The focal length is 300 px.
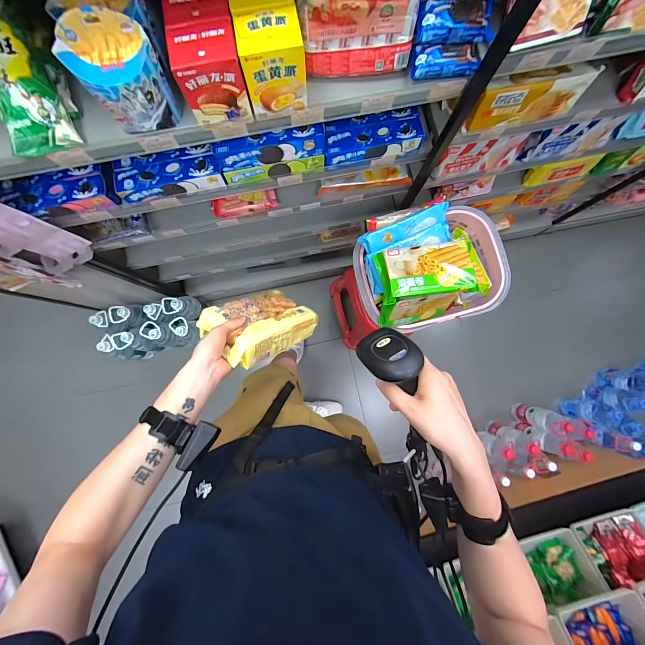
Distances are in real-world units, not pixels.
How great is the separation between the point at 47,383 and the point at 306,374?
1617mm

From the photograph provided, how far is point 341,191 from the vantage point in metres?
0.804

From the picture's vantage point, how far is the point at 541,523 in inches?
45.52

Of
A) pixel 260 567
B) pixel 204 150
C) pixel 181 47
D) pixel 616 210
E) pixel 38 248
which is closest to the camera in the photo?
pixel 260 567

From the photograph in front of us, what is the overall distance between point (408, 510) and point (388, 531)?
0.150 meters

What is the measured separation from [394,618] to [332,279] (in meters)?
1.332

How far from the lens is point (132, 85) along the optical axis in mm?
405

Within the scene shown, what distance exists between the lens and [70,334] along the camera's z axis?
5.807 ft

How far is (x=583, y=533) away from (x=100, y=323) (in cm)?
189.3

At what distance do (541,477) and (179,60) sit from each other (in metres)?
1.671

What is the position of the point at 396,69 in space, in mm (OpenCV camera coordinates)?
(121, -410, 487)

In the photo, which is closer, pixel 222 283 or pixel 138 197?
pixel 138 197

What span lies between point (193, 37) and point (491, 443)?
159.9 centimetres

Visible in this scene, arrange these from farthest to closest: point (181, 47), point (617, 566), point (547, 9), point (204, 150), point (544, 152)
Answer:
point (617, 566) > point (544, 152) > point (204, 150) > point (547, 9) > point (181, 47)

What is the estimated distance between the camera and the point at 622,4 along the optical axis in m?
0.443

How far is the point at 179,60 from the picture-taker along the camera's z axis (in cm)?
39.2

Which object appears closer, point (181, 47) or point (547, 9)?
point (181, 47)

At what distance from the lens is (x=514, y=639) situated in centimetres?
32.9

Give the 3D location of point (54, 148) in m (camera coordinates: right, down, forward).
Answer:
(-0.423, -0.274, 0.474)

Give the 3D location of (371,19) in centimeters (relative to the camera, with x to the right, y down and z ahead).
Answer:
(6.8, -42.7, 42.4)

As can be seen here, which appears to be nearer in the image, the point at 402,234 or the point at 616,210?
the point at 402,234

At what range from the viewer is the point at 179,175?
61.0cm

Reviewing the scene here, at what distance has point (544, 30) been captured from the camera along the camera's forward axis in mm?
456
